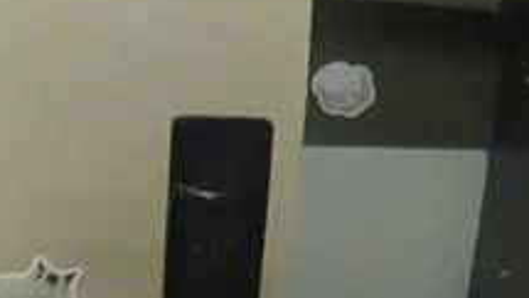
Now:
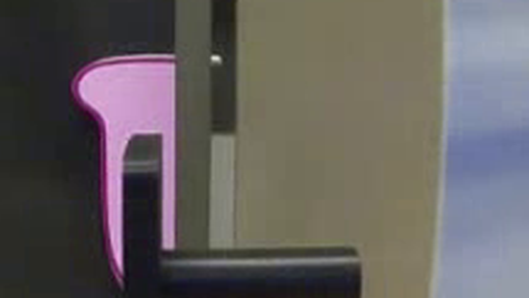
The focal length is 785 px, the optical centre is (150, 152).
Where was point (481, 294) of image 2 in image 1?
moved
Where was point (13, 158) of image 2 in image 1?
out of view
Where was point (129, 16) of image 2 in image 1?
out of view
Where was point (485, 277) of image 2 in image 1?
moved
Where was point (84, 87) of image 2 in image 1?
out of view
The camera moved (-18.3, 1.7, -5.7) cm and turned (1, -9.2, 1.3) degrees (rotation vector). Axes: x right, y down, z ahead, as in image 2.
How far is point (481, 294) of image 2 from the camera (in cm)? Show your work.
Same point in image 1: it moved, so can't triangulate
Depth ~ 8.7 cm
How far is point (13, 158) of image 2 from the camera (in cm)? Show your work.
Same point in image 1: out of view, so can't triangulate
Depth ~ 76.5 cm
